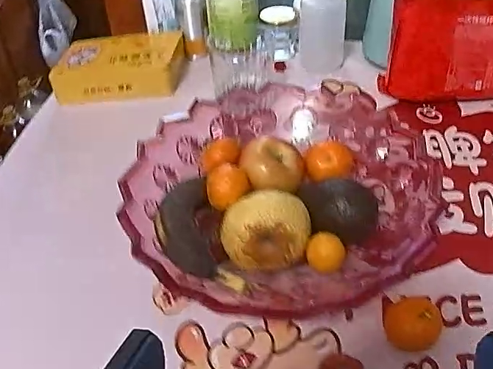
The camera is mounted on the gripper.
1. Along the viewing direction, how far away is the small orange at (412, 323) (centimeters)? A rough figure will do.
I'd say 33 cm.
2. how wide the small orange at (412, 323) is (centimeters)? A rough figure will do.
Around 5 cm across.
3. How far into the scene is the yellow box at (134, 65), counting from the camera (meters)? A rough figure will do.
The depth is 0.54 m.
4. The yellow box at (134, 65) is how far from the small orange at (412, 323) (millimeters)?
About 468 mm, straight-line.
